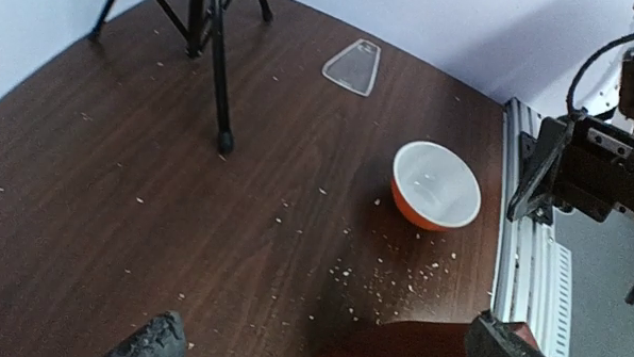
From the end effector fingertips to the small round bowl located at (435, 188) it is 375 mm.
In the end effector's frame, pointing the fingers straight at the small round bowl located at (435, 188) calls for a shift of 138 mm to the right and 136 mm down.
